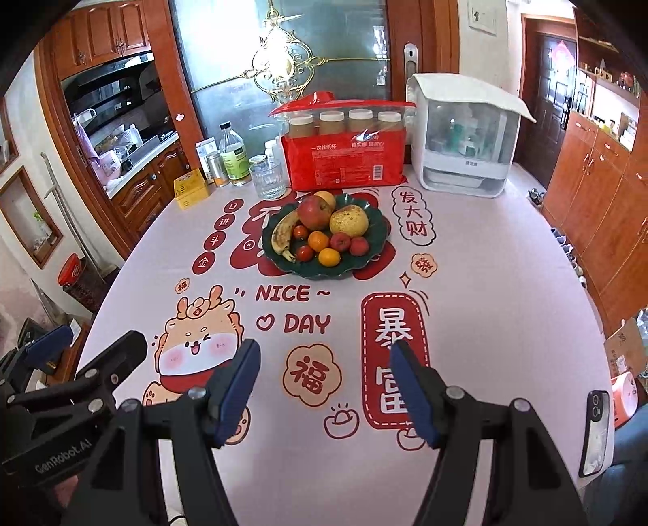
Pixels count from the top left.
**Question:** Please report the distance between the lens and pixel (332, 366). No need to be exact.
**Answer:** ~12 inches

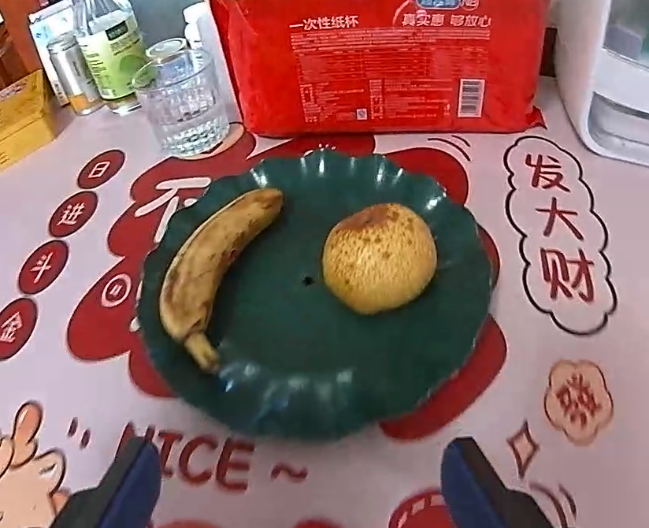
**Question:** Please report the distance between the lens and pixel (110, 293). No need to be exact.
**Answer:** ~14 inches

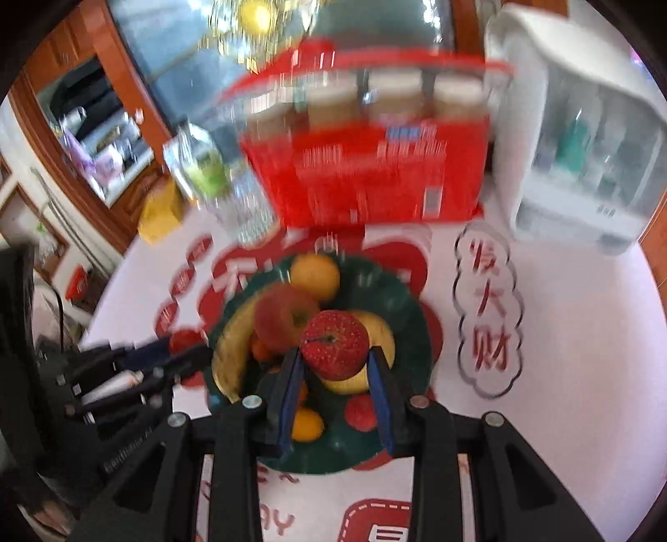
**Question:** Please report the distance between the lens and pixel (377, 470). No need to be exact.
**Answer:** ~7 inches

